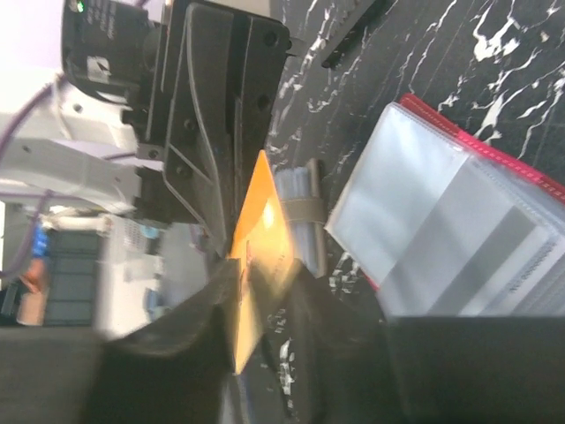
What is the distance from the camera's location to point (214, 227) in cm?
19.2

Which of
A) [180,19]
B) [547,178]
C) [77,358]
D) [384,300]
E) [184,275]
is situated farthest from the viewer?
[184,275]

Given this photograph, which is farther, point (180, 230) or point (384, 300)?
point (180, 230)

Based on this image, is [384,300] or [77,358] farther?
[384,300]

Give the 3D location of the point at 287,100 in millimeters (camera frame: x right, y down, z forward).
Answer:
(5, -120, 413)

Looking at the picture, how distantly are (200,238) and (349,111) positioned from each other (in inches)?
17.96

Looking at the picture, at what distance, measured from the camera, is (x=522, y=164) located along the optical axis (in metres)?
0.176

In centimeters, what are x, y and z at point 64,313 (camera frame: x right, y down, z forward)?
(-141.9, 65.9, 241.7)

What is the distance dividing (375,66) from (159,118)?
16.0 cm

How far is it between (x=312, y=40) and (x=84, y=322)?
101.60 inches

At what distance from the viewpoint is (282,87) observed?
0.430 meters

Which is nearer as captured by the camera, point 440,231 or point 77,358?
point 77,358

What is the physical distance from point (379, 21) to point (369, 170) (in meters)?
0.128

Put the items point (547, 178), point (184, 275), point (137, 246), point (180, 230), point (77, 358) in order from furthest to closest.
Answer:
point (137, 246), point (180, 230), point (184, 275), point (547, 178), point (77, 358)

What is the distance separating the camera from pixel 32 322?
229.2 centimetres

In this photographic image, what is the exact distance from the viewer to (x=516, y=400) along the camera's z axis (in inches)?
1.42

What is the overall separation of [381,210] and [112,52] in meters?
0.205

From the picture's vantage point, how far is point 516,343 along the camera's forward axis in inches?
1.52

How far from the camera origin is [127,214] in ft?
1.822

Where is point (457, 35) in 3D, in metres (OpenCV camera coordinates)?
(0.098, -0.098, 0.217)

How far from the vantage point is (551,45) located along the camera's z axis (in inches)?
6.73

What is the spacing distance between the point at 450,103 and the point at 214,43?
133mm

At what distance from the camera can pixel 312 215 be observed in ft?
1.033
